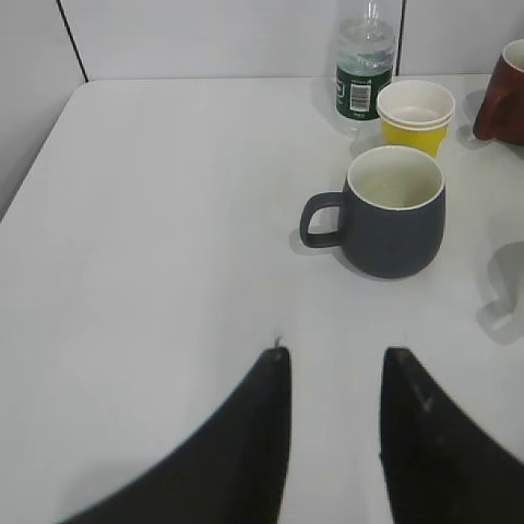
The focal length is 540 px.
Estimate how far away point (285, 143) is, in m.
0.58
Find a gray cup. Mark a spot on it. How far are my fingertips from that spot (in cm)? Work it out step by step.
Where the fingertips would meet: at (334, 402), depth ≈ 12.0 cm
Gray cup: at (393, 213), depth ≈ 38.8 cm
Ahead = object depth − fingertip depth = 38.8 − 12.0 = 26.8 cm
Right of the fingertips ≈ 4.9 cm
Down from the fingertips ≈ -5.7 cm
Straight-line distance = √(ahead² + right² + down²) = √(26.8² + 4.9² + (-5.7)²) = 27.8 cm
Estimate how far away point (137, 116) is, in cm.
61.6
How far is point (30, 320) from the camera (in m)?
0.42
